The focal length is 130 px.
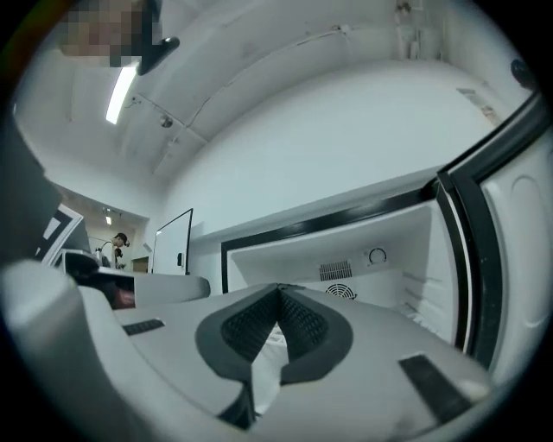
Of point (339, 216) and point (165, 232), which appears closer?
point (339, 216)

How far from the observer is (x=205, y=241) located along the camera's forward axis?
3.997 feet

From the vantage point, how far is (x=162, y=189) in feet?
7.445

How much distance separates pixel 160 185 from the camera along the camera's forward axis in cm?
224.6

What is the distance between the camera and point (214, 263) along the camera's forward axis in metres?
1.095

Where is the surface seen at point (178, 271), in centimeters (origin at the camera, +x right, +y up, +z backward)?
(-85.5, -45.0, -93.1)

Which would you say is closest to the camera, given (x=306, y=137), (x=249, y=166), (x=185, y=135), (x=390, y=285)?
(x=390, y=285)

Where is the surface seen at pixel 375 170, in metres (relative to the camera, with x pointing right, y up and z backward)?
(0.504, 0.253, -0.552)

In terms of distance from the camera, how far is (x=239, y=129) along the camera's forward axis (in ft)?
4.585

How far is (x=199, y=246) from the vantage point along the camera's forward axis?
4.166ft

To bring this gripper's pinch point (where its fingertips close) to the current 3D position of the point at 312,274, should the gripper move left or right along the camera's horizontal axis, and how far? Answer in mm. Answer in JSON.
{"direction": "right", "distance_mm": 109}

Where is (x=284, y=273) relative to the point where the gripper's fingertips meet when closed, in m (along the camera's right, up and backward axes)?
(0.031, -0.116, -0.287)

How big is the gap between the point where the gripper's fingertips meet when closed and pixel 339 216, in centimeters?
12.4

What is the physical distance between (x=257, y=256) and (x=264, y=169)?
0.815m

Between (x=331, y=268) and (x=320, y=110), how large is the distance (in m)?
1.171

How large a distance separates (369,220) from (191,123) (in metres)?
2.435

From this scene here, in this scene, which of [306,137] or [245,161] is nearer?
[306,137]

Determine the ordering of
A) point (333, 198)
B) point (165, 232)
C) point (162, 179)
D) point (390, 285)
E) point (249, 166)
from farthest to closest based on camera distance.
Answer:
point (162, 179), point (165, 232), point (249, 166), point (333, 198), point (390, 285)

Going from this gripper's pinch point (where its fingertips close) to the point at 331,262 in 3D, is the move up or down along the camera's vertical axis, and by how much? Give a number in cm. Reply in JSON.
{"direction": "down", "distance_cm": 6.6}

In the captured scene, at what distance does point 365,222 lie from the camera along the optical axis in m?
0.147

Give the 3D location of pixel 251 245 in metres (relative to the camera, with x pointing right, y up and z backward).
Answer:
(-0.045, -0.047, -0.230)

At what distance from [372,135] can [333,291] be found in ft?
2.837

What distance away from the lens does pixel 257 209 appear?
0.862m

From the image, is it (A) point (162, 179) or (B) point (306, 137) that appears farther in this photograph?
(A) point (162, 179)

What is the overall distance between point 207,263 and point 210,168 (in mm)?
1102

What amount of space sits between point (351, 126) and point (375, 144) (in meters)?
0.223

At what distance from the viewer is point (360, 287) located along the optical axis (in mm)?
278
